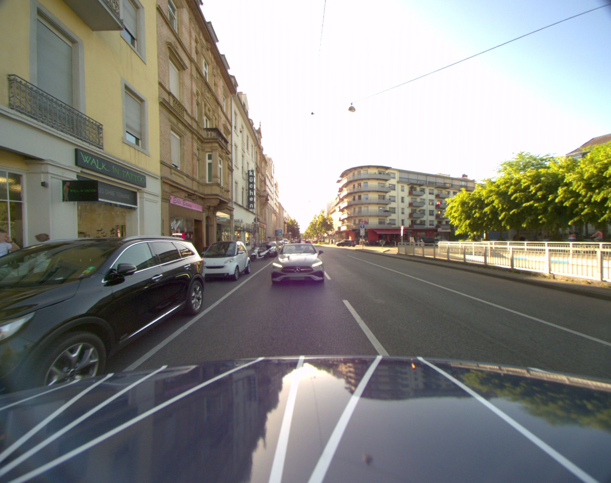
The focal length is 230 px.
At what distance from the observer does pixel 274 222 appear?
2202 inches

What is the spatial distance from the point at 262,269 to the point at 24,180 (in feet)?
30.7

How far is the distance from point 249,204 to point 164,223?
1708cm

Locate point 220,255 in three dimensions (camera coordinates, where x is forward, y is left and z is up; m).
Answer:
(9.00, 3.48, -0.58)

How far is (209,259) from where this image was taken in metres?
8.73

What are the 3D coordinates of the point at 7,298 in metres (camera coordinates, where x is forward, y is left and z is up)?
(2.37, 3.22, -0.60)

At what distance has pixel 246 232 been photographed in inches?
1098

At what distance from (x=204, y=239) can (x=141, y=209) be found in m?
5.96

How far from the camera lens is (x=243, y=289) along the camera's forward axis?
780 cm

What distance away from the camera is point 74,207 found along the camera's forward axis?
22.1 feet

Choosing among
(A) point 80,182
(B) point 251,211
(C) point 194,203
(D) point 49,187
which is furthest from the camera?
(B) point 251,211

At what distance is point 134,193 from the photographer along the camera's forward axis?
9.41m

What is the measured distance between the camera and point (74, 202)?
20.6 feet

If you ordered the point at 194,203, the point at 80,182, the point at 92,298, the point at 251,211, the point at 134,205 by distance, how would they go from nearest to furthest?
the point at 92,298 → the point at 80,182 → the point at 134,205 → the point at 194,203 → the point at 251,211

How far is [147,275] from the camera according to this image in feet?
11.5

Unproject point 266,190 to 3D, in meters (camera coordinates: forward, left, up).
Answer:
(43.80, 8.06, 9.80)

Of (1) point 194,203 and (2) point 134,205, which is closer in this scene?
(2) point 134,205

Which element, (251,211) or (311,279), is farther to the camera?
(251,211)

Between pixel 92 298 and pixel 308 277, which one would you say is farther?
pixel 308 277

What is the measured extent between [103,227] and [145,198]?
8.72ft

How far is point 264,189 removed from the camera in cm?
4234

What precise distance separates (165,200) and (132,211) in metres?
1.80

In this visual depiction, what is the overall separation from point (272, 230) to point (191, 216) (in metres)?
37.9
